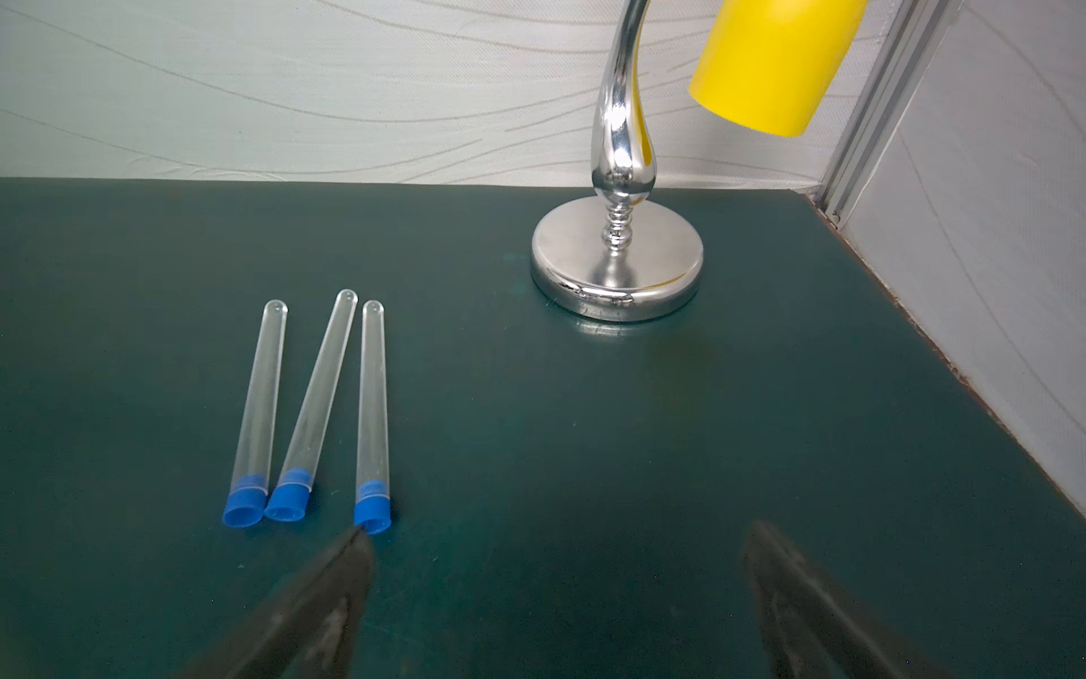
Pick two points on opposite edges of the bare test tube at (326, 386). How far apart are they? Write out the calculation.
True span: about 15.8 cm
Edge pixels: (282, 521), (356, 297)
Apparent span = sqrt((356 - 282)^2 + (521 - 297)^2) = 236 px
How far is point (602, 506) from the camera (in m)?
0.194
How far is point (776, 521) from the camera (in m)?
0.191
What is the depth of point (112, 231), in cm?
36.2
